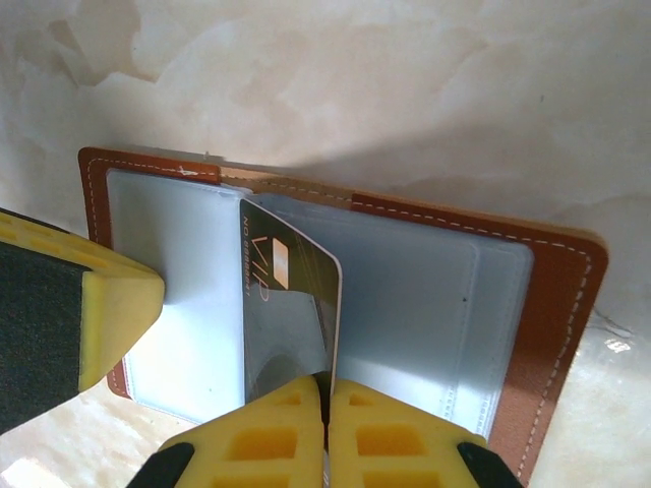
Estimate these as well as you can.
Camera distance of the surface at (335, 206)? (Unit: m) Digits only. 0.110
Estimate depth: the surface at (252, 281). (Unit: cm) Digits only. 12.2
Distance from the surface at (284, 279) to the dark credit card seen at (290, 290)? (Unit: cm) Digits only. 0.4
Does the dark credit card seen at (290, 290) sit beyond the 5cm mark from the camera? Yes
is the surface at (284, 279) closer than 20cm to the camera Yes
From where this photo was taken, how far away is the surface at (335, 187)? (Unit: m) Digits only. 0.109
